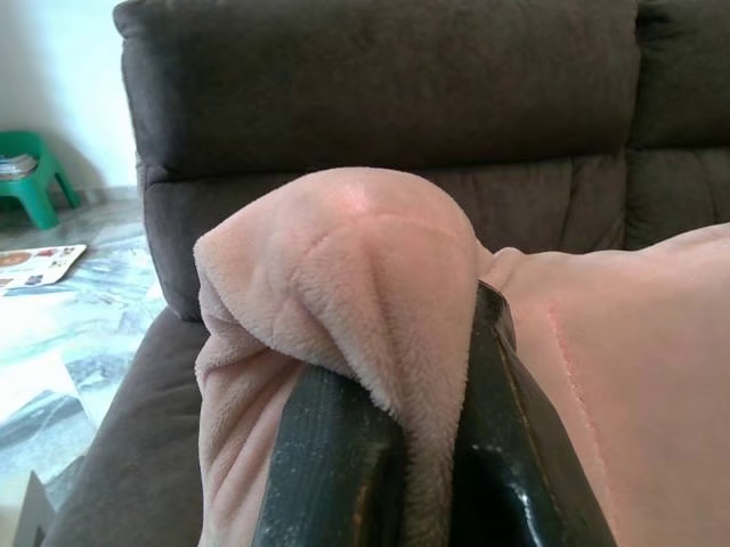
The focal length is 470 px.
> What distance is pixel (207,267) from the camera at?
It's 3.5 inches away.
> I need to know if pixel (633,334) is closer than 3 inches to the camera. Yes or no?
No.
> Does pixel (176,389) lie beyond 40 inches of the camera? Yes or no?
No.
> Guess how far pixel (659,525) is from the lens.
3.1 inches or so.
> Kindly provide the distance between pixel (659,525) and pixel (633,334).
It comes to 1.6 inches.
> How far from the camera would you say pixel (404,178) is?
Roughly 2.9 inches from the viewpoint.
